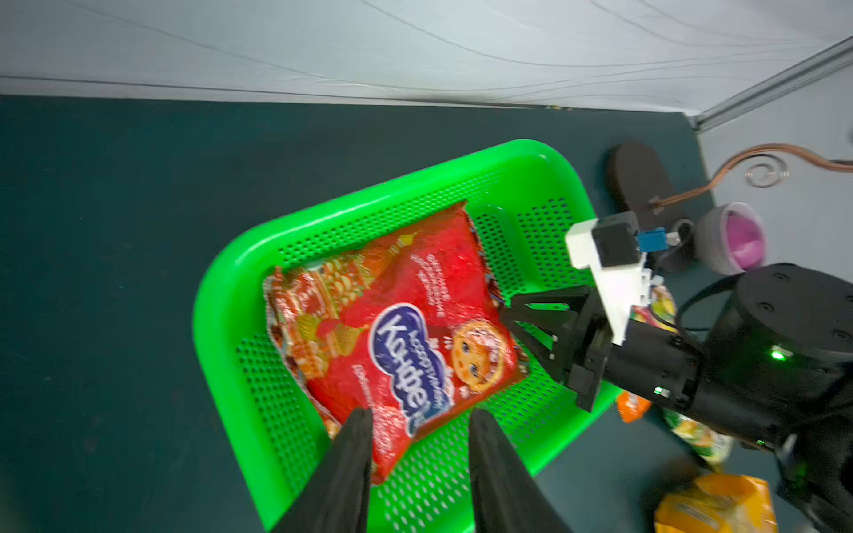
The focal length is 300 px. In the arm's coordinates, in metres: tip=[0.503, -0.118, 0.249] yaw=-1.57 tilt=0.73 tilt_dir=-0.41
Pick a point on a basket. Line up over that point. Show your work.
Basket: at (520, 185)
Going straight down, the gripper lands at: (355, 362)
Error right in the image ≈ 0.183 m
Error up in the image ≈ 0.177 m
Image right, in the arm's axes = (cos(yaw), sin(yaw)) = (cos(-1.57), sin(-1.57)) = (0.001, -1.000)
Image up, in the arm's axes = (-sin(yaw), cos(yaw)) = (1.000, 0.001)
Move = error right × image right + error up × image up = 0.183 × (0.001, -1.000) + 0.177 × (1.000, 0.001) = (0.177, -0.183) m
Goal = tip + move = (0.503, -0.118) + (0.177, -0.183) = (0.680, -0.301) m
Distance to move = √(0.177² + (-0.183)²) = 0.255 m
Lined up before moving (within 0.02 m)? 0.255 ≥ 0.02, so no
